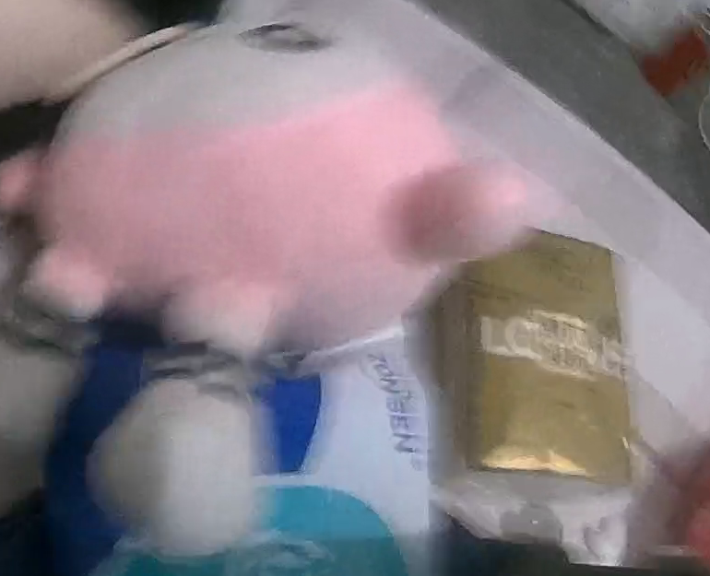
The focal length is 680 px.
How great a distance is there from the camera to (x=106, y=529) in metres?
0.10

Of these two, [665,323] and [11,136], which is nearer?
[11,136]

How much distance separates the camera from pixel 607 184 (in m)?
0.25

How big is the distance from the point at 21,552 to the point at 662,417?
18.7 cm

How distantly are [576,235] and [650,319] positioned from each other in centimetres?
3.9

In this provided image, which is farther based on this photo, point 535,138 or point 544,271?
point 535,138

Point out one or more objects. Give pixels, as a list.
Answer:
- pink plush (243,211)

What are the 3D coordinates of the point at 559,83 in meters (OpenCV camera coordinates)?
(0.351, -0.343, 1.080)

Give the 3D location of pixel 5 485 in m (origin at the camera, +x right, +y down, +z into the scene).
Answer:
(-0.078, 0.044, 0.135)

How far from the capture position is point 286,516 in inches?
4.18

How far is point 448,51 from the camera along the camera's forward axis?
0.26 m

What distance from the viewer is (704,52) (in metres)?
1.09

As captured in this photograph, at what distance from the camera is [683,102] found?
1.19 meters

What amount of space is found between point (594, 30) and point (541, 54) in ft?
0.70

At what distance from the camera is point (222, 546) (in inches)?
3.96

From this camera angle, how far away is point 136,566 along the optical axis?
0.10 meters

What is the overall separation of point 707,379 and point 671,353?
0.054 ft

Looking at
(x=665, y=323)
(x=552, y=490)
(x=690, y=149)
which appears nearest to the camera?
(x=552, y=490)
